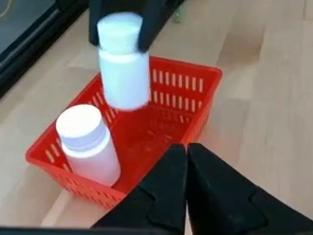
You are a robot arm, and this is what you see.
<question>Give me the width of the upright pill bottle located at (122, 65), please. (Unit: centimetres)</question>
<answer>Approximately 3.8 centimetres</answer>
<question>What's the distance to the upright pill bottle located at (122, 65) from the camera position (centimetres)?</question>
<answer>Approximately 25.6 centimetres</answer>
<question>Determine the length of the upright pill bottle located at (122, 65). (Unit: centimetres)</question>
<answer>Approximately 7.6 centimetres</answer>
